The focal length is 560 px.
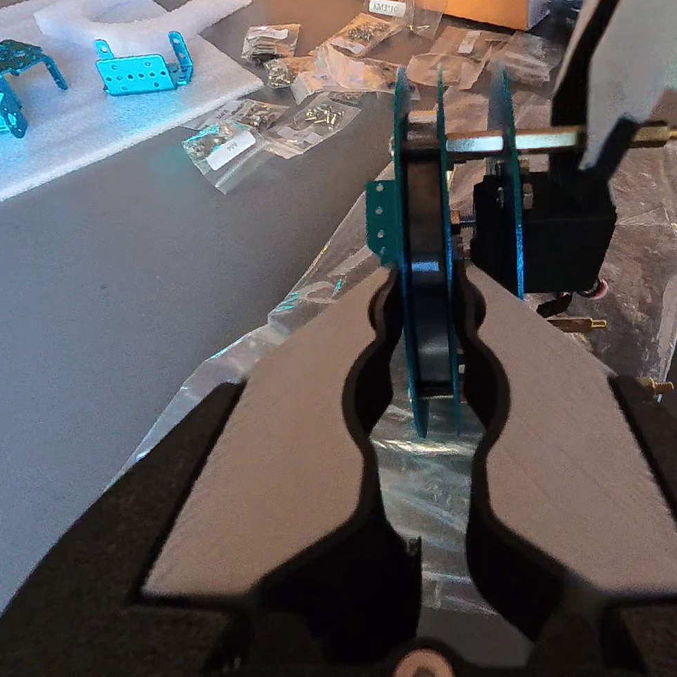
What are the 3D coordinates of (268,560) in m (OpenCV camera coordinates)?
(-0.007, 0.026, 0.069)

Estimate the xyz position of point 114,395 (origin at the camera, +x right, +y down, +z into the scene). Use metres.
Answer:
(-0.088, 0.023, 0.255)

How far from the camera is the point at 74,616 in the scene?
67mm

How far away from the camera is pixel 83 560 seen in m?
0.073

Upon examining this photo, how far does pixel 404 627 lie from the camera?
0.576 feet

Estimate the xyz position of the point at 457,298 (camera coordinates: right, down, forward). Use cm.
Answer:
(2.9, -0.9, 12.8)

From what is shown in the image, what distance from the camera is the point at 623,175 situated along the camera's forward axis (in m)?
0.280

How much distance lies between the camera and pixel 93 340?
0.276 m

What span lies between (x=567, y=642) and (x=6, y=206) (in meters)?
0.378

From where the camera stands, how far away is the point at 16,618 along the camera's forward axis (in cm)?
6.8

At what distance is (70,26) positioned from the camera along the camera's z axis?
453 millimetres

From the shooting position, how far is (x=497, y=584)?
0.072 meters

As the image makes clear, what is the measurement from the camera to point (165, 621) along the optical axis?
6.5cm
